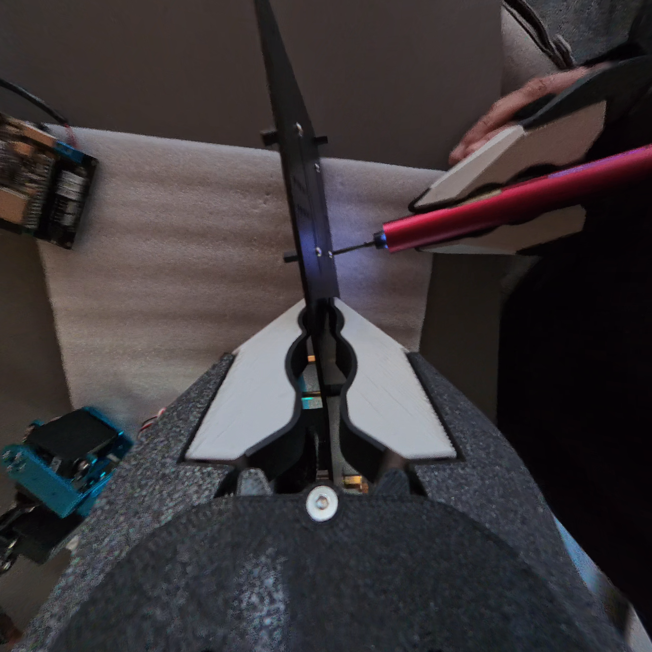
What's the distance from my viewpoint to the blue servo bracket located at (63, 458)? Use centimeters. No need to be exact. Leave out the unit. 20
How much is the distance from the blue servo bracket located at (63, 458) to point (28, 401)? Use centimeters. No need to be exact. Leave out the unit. 9
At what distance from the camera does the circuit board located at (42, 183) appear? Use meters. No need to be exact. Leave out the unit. 0.18
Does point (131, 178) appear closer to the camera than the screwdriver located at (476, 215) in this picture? No
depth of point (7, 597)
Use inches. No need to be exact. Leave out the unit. 12
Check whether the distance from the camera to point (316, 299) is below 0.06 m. No
